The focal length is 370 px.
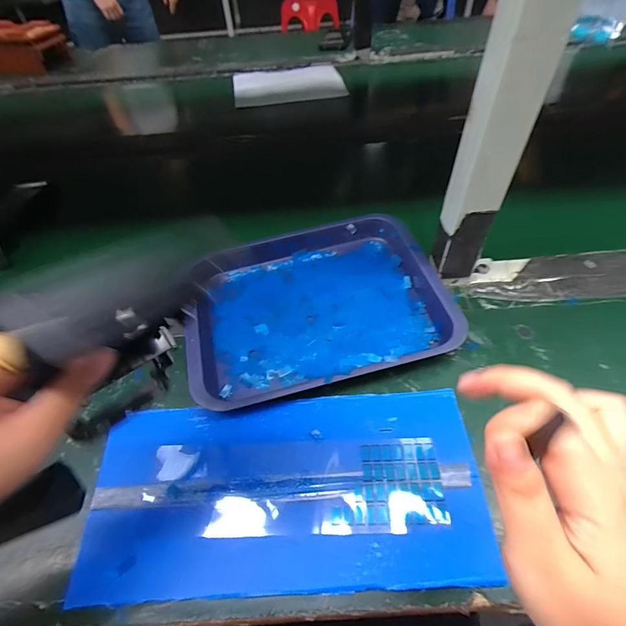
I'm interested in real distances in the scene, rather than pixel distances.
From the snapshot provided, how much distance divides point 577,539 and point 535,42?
30.5 cm

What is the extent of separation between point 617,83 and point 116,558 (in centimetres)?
261.2

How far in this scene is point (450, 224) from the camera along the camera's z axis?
1.283 feet

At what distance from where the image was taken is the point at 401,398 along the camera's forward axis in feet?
1.177

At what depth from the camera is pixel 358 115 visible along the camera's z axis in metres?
1.191

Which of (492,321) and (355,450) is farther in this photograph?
(492,321)

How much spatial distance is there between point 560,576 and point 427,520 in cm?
17.1

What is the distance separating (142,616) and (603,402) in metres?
0.336

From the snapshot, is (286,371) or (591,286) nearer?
(286,371)

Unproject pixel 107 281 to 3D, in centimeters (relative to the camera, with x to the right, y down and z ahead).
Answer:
(-59.9, -9.1, 107.2)

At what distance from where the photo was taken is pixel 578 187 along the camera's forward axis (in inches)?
81.07

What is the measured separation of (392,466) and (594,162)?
2.422 meters

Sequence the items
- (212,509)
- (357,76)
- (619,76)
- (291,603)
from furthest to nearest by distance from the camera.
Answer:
(619,76)
(357,76)
(212,509)
(291,603)

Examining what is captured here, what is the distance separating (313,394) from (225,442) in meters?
0.095

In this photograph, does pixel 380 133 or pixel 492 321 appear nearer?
pixel 492 321

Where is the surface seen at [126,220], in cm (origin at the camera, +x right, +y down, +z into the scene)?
(-63.6, -31.8, 125.8)

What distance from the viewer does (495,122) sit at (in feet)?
0.970

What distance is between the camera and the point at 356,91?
3.738 ft

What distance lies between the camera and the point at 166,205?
1.434 m

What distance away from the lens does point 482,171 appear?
33.3cm

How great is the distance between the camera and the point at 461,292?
0.441 m

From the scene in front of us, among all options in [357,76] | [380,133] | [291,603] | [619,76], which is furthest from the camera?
[619,76]

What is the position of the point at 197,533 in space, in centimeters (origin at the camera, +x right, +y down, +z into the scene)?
(-9.3, 17.9, 29.9)
